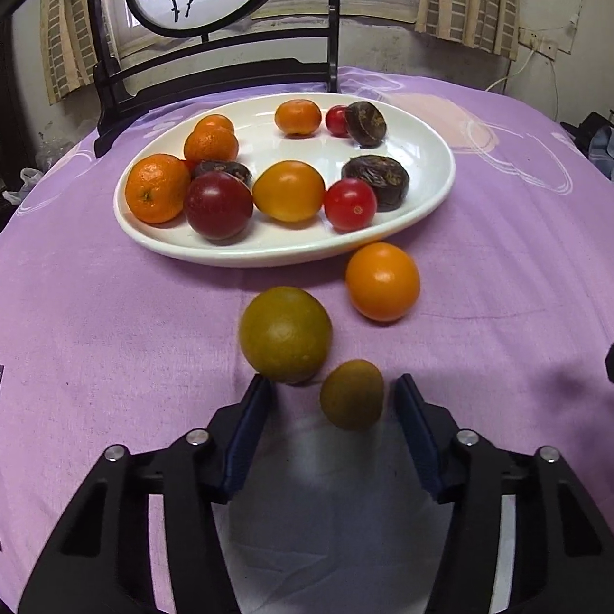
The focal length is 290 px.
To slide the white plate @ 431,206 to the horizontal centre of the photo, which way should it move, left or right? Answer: left
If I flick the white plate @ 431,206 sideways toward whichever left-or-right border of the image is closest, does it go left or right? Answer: right
